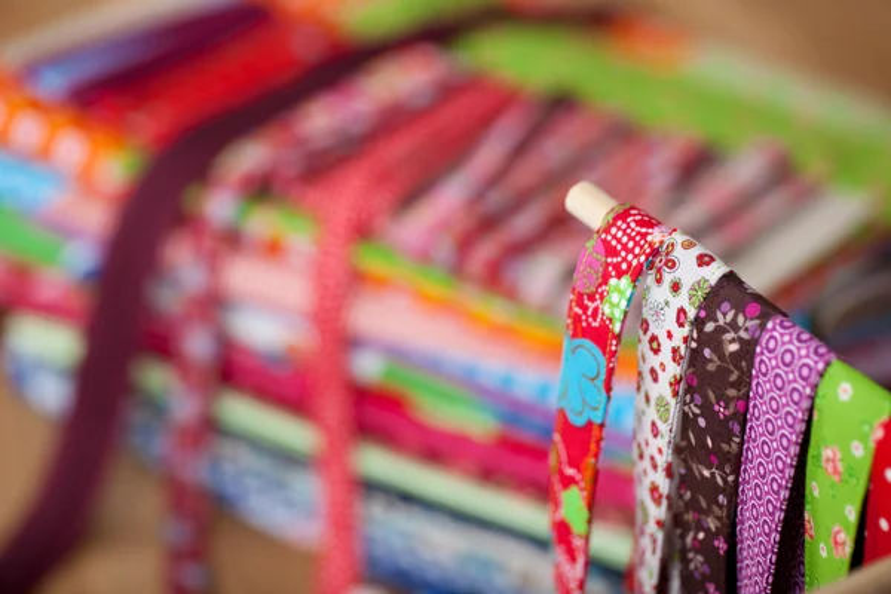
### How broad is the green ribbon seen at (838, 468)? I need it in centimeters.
1.6 cm

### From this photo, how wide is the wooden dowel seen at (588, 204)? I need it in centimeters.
1.1 cm

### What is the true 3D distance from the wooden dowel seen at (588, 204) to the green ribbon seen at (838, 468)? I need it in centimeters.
11.0 cm

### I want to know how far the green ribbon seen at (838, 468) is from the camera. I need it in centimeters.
46.7 cm

